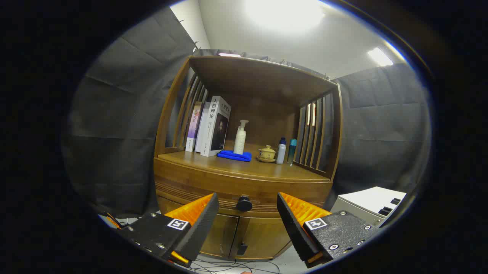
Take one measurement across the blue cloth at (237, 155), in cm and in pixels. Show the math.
Real span: about 13.2 cm
Edges: (218, 153), (251, 157)
Apparent span = sqrt((251 - 218)^2 + (157 - 153)^2) = 33 px
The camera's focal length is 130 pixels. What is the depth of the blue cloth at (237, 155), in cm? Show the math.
Depth = focal length * real span / apparent span = 130 * 13.2 / 33 = 52.0 cm
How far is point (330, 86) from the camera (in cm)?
34.3
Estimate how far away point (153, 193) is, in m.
0.739
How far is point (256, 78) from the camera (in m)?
0.423
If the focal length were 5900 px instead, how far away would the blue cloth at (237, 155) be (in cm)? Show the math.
Depth = focal length * real span / apparent span = 5900 * 13.2 / 33 = 2360.0 cm
